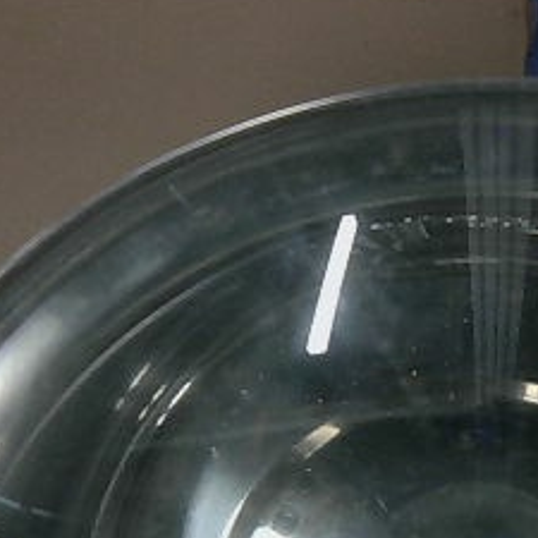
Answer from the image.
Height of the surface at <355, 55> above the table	0.00 meters
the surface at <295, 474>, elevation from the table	0.04 meters
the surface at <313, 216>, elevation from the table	0.12 meters
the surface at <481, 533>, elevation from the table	0.04 meters
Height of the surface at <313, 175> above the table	0.13 meters
